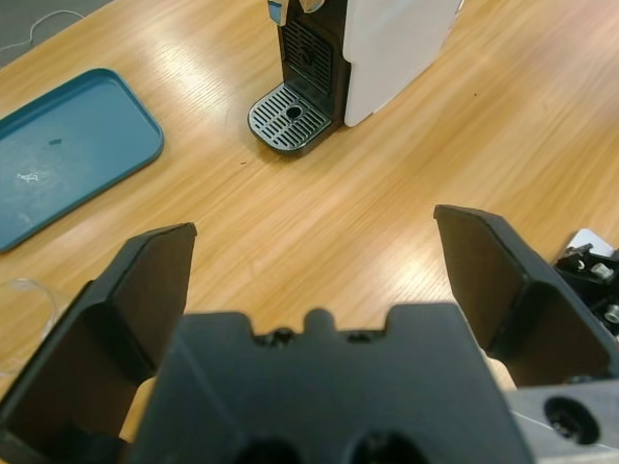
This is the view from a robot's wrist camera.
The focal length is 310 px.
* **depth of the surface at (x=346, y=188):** 36.6 centimetres
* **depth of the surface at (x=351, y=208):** 35.7 centimetres
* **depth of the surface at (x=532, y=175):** 37.3 centimetres
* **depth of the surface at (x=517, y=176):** 37.2 centimetres
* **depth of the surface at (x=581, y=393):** 4.7 centimetres
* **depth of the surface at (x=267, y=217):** 35.2 centimetres
